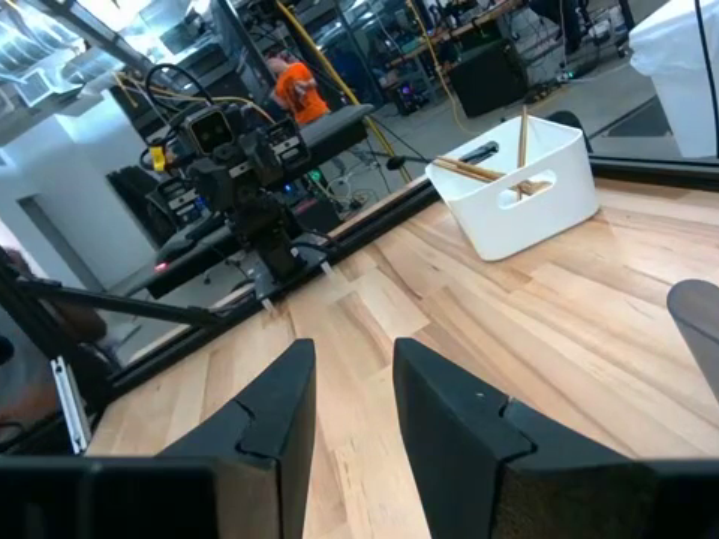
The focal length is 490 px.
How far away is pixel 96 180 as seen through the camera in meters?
4.784

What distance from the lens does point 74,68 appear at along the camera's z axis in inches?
178.61

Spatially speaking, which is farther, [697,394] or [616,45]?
[616,45]

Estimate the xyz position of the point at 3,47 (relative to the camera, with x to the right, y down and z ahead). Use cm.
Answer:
(-277.3, -173.8, 352.8)

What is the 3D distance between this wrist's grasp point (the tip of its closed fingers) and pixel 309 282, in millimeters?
646

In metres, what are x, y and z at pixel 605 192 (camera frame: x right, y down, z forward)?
(0.253, -0.080, 0.525)

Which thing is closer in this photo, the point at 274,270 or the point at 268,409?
the point at 268,409

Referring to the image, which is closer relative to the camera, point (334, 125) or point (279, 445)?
point (279, 445)

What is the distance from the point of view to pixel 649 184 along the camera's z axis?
0.497 m

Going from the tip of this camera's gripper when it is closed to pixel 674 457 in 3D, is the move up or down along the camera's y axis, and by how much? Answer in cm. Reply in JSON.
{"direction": "down", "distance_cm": 7.4}

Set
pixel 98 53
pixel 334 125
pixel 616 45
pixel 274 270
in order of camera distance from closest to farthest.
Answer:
pixel 274 270
pixel 334 125
pixel 616 45
pixel 98 53

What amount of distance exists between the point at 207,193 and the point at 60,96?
511.2cm

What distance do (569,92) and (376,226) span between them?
3.863 meters

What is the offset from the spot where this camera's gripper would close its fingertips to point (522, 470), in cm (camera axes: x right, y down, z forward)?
(1.8, 0.4, -5.1)

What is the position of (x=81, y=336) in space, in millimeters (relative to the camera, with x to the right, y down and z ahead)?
(-445, 107, 736)

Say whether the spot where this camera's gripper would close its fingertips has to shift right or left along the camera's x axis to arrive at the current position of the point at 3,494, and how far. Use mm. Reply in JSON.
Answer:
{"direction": "left", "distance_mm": 26}

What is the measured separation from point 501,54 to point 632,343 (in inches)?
183.61

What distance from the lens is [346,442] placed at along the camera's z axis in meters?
0.384

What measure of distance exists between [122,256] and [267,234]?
4.842 meters

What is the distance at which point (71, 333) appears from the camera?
0.713 m

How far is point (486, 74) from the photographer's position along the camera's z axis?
453.6cm

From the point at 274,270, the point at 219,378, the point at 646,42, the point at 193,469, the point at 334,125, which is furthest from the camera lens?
the point at 646,42

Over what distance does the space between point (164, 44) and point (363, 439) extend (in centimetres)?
519.9

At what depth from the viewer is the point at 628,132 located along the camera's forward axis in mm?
2746

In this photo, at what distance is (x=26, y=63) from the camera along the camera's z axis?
3.867 metres

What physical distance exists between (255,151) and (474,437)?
520 millimetres

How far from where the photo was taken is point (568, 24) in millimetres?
4366
